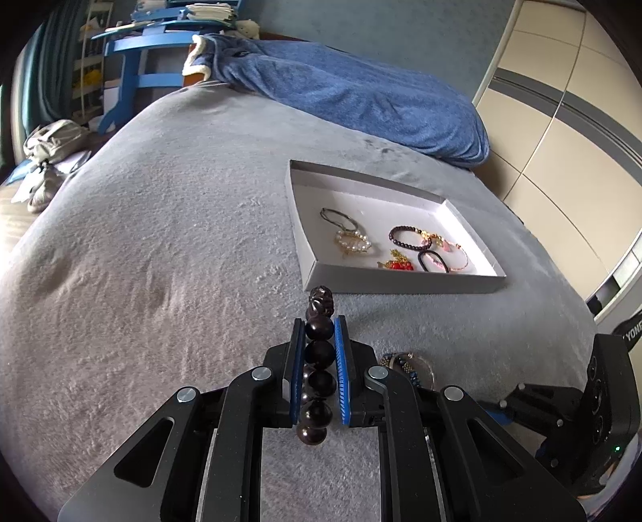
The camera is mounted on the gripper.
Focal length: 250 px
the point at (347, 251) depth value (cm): 26
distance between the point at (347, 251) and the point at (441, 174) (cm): 66
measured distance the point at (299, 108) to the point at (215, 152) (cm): 63
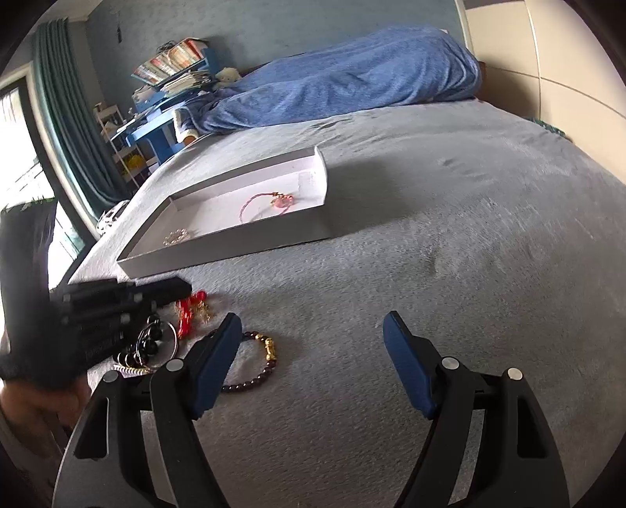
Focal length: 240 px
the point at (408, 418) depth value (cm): 10
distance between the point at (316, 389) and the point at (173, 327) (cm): 15
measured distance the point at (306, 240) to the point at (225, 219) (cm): 15
